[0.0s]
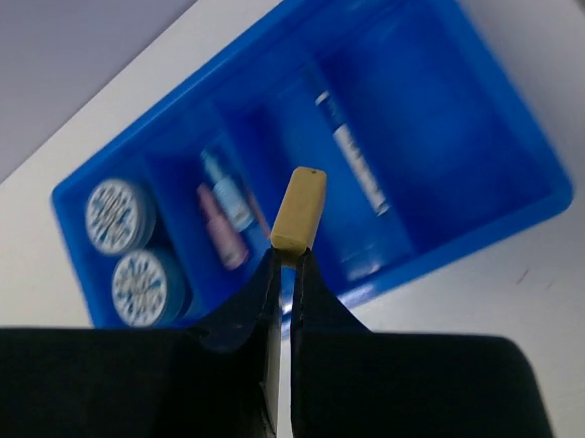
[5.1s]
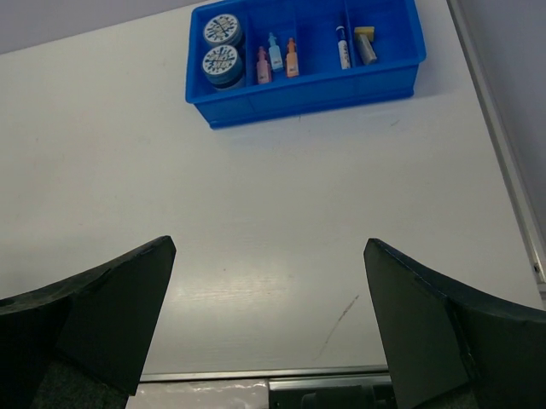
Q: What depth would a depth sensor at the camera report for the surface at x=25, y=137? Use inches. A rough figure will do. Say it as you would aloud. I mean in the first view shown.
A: nineteen inches
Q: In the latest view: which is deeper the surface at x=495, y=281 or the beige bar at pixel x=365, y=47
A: the beige bar at pixel x=365, y=47
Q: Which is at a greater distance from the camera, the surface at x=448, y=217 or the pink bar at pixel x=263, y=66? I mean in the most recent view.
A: the pink bar at pixel x=263, y=66
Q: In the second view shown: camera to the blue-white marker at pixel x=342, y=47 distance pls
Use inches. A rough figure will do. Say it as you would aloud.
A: twenty-two inches
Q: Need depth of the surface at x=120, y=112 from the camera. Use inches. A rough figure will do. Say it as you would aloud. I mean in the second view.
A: twenty-five inches
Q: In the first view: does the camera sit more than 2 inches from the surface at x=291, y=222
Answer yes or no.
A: yes
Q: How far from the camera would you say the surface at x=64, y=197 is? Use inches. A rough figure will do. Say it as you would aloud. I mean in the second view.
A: twenty-four inches
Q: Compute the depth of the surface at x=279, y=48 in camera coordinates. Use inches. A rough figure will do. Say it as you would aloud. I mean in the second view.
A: twenty-three inches
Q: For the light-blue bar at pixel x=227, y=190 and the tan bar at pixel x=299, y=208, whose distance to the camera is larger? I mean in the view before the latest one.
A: the light-blue bar
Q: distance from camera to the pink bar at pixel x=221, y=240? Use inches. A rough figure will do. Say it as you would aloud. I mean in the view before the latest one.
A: fourteen inches
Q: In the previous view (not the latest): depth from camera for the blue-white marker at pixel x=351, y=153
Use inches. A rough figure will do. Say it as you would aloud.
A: twelve inches
